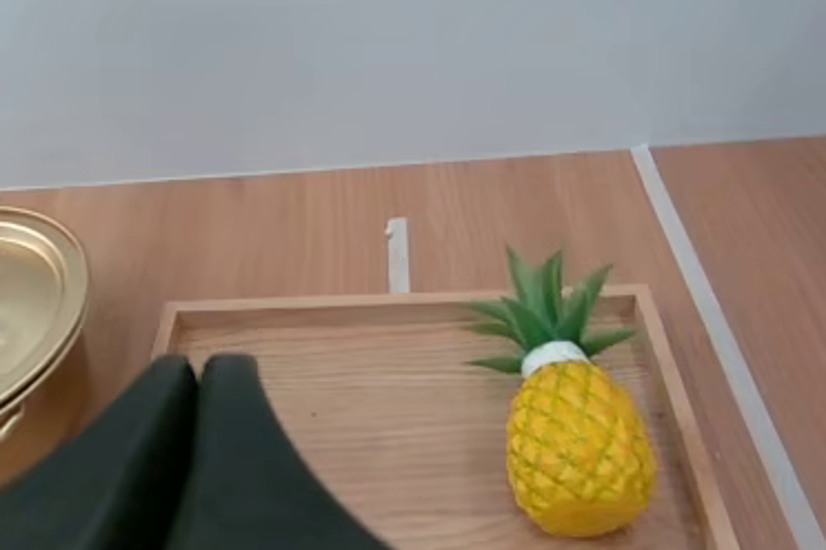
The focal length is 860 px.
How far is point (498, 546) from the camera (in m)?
0.358
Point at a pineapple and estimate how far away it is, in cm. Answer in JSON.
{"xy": [582, 466], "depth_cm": 32.5}
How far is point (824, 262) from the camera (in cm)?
47.0
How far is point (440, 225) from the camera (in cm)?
54.2
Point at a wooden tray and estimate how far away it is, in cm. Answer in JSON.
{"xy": [385, 406], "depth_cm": 42.5}
